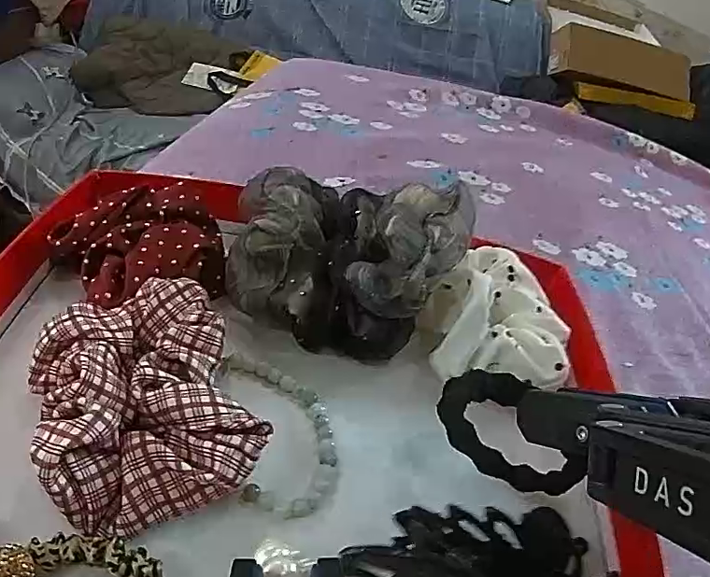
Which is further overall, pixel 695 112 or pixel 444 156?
pixel 695 112

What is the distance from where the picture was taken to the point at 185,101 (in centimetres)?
147.2

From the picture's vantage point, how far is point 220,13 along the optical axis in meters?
1.587

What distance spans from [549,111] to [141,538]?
66.5 centimetres

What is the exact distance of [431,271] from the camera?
0.223 meters

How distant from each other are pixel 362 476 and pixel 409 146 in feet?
1.176

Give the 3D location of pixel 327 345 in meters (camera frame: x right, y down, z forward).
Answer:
(-0.011, 0.023, 0.234)

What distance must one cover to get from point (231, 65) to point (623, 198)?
1304 mm

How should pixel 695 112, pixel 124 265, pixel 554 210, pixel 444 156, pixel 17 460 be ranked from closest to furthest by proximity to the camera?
pixel 17 460 < pixel 124 265 < pixel 554 210 < pixel 444 156 < pixel 695 112

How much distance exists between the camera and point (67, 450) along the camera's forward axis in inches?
5.32

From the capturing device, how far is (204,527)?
157 mm

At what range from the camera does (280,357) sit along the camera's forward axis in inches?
8.92

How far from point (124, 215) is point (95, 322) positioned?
0.227ft

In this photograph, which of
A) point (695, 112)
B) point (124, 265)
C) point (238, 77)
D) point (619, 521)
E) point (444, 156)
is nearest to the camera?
point (619, 521)

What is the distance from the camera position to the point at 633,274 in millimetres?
385

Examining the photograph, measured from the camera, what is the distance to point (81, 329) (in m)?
0.170

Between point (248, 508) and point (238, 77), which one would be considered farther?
point (238, 77)

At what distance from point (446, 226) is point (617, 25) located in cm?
178.6

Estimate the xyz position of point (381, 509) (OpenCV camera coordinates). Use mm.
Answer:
(10, 72, 178)

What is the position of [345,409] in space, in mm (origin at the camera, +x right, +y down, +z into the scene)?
(-4, 45, 211)

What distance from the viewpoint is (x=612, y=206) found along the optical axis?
0.486 meters

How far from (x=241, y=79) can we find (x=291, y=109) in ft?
3.631

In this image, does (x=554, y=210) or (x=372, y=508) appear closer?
(x=372, y=508)
